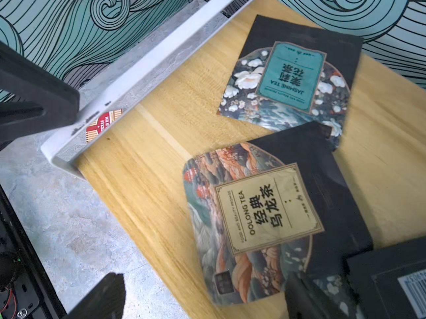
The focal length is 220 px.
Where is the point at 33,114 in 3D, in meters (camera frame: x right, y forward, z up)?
(-0.096, 0.114, 0.023)

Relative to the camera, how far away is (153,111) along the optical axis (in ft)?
0.520

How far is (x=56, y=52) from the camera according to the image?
51.5 centimetres

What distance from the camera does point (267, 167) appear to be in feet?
0.454

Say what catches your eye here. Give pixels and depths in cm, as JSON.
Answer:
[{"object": "teal jasmine sachet", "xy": [289, 75], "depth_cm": 16.0}, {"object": "tan oolong sachet", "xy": [266, 216], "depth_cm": 13.1}]

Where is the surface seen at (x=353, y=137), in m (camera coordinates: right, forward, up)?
(0.089, 0.147, 0.013)

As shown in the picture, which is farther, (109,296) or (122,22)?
(122,22)

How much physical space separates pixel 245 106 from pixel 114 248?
0.420 meters

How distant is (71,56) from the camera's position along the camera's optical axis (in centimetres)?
54.8

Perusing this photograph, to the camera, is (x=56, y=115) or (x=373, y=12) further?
(x=373, y=12)

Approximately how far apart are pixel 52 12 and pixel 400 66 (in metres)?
0.709

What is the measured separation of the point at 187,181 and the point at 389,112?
13.5cm

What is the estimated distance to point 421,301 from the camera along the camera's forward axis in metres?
0.115

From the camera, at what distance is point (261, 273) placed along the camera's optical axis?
12.2 centimetres

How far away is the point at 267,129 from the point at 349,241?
0.248 feet

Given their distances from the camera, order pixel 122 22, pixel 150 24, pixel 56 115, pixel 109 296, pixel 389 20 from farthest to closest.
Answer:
pixel 150 24
pixel 122 22
pixel 389 20
pixel 56 115
pixel 109 296

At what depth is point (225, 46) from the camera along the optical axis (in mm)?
174

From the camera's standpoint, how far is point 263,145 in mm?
142
